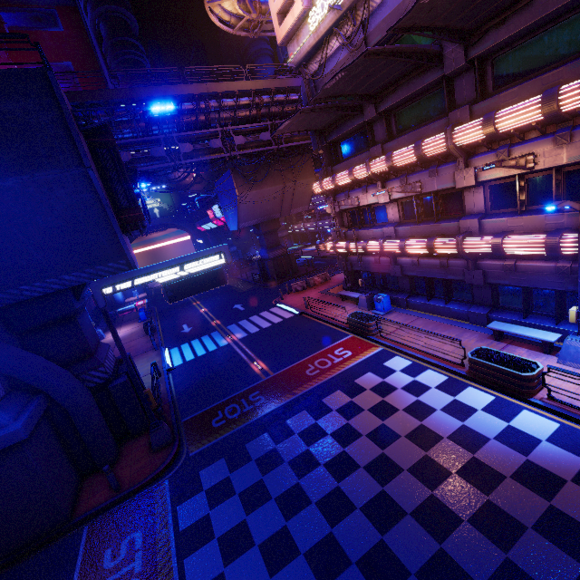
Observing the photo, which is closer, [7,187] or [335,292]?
[7,187]

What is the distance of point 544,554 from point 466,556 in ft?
5.03

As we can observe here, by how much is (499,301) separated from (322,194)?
14.5 meters

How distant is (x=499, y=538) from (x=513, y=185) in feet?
40.8

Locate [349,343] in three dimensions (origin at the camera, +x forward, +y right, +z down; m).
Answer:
(16.88, 3.45, 3.14)

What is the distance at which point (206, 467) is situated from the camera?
1073 cm

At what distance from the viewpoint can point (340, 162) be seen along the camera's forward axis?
67.9 feet

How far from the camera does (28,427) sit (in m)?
8.90

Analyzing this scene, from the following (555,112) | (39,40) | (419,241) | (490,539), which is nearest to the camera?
(490,539)

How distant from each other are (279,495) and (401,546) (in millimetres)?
3600

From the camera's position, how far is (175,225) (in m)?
60.3

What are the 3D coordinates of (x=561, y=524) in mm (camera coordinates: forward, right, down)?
(6520, 6102, 5267)

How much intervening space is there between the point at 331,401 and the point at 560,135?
41.9ft

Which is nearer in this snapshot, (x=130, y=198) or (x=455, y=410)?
(x=455, y=410)

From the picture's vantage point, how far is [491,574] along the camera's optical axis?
6027 millimetres

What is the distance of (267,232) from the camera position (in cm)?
3669

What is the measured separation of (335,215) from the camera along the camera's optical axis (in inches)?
865

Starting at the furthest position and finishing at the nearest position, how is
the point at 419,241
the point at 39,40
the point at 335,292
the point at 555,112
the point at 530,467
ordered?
the point at 39,40 > the point at 335,292 > the point at 419,241 > the point at 555,112 > the point at 530,467

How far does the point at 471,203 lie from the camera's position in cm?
1366

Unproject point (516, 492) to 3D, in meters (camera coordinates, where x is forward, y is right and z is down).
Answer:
(7.35, 5.73, 5.13)

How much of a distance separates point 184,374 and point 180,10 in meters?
86.7

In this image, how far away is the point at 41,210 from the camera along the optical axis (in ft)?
29.9
